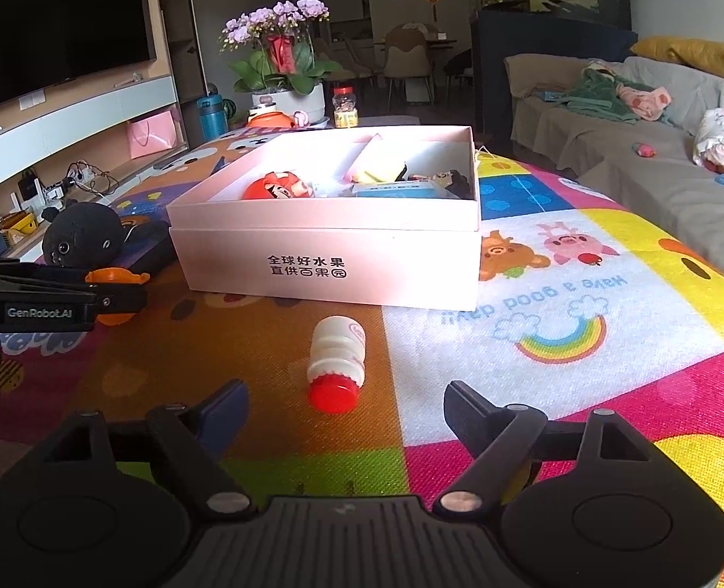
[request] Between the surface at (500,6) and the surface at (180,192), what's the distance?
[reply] 2.205 m
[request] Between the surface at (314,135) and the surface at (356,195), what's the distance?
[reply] 0.139 m
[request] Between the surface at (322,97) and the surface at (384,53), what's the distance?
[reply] 2.830 m
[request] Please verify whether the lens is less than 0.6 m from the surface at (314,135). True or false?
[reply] True
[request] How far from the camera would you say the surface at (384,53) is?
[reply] 3.426 m
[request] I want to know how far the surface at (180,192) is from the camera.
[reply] 0.450 m
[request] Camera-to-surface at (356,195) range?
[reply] 0.270 m
